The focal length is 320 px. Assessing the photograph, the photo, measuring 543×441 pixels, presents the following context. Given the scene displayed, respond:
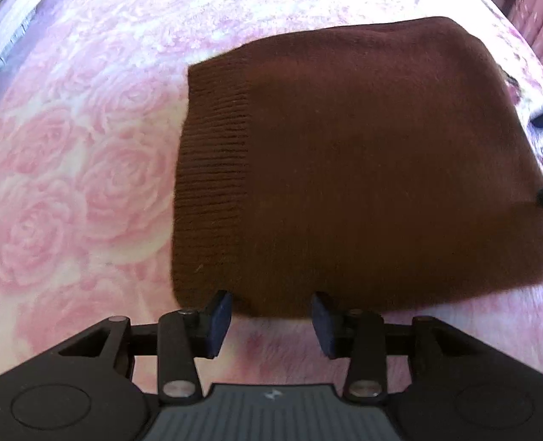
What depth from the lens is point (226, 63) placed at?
20.8 centimetres

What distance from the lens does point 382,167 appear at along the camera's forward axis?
163mm

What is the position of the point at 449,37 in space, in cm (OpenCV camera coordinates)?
(14.4, -15.0, 19.5)

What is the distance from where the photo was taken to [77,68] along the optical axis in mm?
297

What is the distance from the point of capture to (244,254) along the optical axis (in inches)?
6.29

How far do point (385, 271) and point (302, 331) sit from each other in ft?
0.20

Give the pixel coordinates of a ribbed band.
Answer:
(215, 179)

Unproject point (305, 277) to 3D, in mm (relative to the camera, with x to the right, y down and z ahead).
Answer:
(17, 28, 153)

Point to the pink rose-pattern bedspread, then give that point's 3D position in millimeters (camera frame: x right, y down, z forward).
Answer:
(67,205), at (-168, -14, 220)

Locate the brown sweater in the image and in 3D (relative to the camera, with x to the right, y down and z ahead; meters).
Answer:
(360, 162), at (0.048, -0.032, 0.165)

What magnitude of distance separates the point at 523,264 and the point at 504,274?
16 mm

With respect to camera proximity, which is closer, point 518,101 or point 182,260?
point 182,260

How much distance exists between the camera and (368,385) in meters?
0.06

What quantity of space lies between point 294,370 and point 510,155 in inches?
7.43

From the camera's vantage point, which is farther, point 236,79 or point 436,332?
point 236,79

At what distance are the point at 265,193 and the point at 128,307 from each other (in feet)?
0.38

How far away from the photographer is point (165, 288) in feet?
0.63

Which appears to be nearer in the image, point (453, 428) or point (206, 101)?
point (453, 428)

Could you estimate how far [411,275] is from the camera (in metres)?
0.15

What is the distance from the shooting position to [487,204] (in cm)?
14.8
